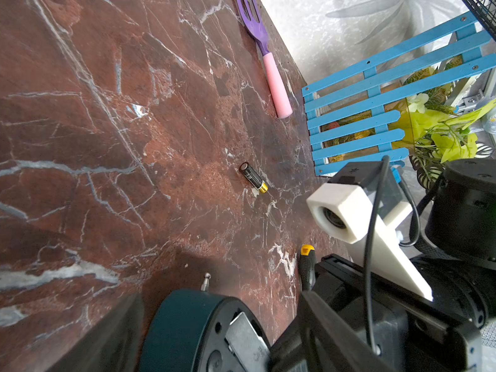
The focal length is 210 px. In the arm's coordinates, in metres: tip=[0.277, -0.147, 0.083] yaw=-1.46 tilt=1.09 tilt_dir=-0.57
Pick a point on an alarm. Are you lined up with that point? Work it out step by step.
Alarm: pixel (179, 326)
Going straight down, the gripper lands at: (135, 288)
Error right in the picture ≈ 0.014 m
Error up in the picture ≈ -0.019 m
Picture right, in the arm's axes = (cos(yaw), sin(yaw)) = (cos(-1.46), sin(-1.46)) = (0.111, -0.994)
Picture up, in the arm's axes = (-sin(yaw), cos(yaw)) = (0.994, 0.111)
Move = error right · picture right + error up · picture up = 0.014 · (0.111, -0.994) + (-0.019) · (0.994, 0.111) = (-0.017, -0.016) m
New position = tip + move = (0.277, -0.147) + (-0.017, -0.016) = (0.260, -0.163) m
Distance to move = √((-0.017)² + (-0.016)²) = 0.023 m
Lined up (within 0.02 m)? 0.023 ≥ 0.02, so no
